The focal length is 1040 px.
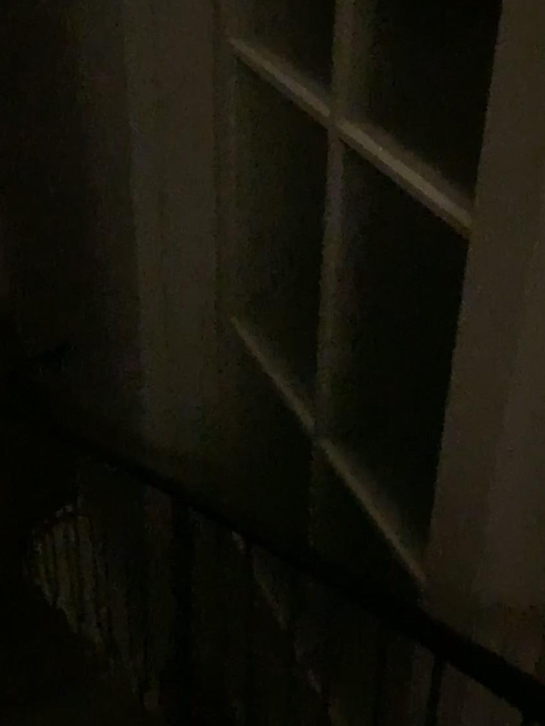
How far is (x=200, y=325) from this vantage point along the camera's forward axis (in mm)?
3284

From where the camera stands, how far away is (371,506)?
2.41m

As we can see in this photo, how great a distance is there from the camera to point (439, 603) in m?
1.88

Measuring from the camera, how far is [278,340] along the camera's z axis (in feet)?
10.4

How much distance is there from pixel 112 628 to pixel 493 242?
88.6 inches

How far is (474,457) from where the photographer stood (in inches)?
62.5

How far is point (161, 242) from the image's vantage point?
3122mm

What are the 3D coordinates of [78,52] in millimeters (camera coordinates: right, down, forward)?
(-648, -1038, 3415)

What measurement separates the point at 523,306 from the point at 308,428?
1.33 metres

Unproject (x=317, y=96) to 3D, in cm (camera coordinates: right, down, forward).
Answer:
(11, -62, 239)

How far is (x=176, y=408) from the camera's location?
11.5 feet

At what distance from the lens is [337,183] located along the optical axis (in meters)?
2.28

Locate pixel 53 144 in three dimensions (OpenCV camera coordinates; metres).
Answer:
(-0.89, -0.89, 4.19)

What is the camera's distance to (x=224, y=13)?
2738 millimetres
